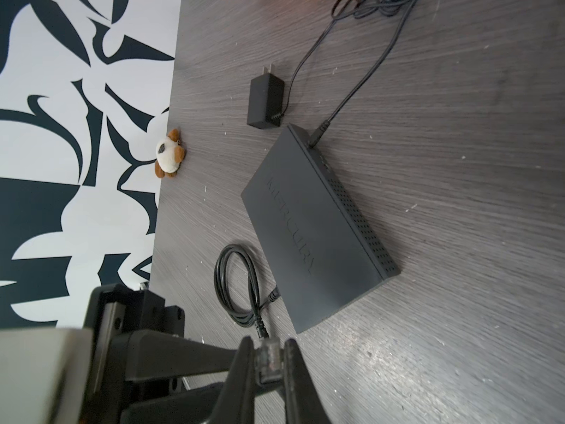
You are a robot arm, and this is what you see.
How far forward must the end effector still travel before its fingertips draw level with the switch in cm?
11.5
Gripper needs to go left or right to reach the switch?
right
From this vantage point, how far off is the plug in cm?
8.6
